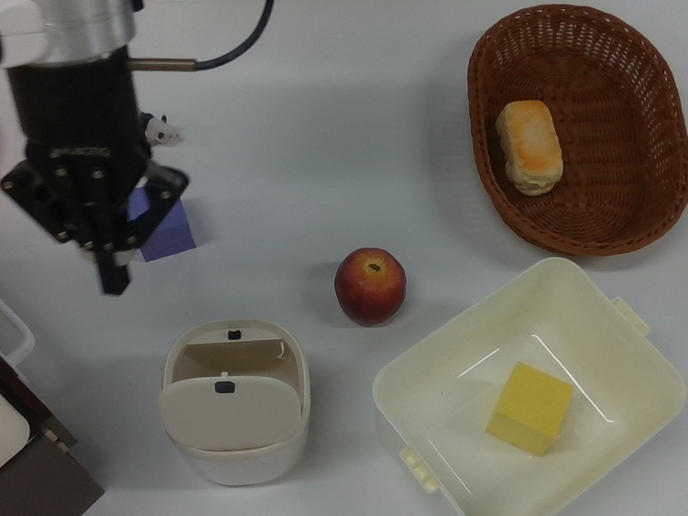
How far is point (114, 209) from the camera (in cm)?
54.9
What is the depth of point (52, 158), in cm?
53.4
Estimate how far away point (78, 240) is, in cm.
57.6
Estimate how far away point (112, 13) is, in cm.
46.6
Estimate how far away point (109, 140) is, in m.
0.505
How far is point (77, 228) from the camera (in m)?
0.563
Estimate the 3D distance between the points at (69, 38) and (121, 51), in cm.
5.9
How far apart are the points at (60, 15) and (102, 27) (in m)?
0.024
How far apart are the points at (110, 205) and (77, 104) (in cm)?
7.9
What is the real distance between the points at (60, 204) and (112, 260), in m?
0.054
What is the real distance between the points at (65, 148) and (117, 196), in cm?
5.4
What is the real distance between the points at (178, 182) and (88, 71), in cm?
9.2
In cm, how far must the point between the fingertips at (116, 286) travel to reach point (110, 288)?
1.0
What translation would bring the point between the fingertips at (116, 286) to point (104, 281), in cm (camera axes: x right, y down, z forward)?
-0.4, -0.3, -1.5
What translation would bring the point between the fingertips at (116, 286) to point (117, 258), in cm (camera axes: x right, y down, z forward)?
0.7, -1.9, -2.4
